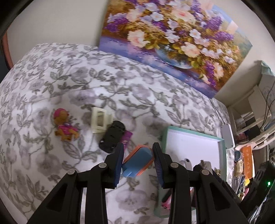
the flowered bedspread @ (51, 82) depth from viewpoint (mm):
242
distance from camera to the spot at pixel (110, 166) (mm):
79
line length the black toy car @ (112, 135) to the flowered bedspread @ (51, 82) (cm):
27.0
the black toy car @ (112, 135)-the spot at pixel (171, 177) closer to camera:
spot at pixel (171, 177)
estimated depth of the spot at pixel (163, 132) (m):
0.277
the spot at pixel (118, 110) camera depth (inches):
10.6
